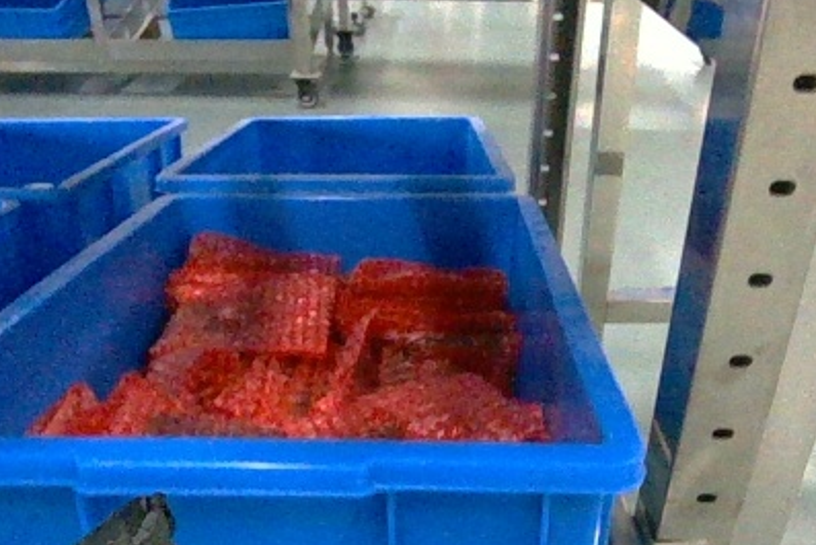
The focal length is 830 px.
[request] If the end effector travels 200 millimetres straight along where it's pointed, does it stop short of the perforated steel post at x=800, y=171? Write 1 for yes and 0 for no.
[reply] 1
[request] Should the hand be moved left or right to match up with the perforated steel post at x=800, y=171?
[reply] Right.
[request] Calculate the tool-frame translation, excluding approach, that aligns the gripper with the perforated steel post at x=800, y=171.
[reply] Right 164 millimetres; down 58 millimetres.
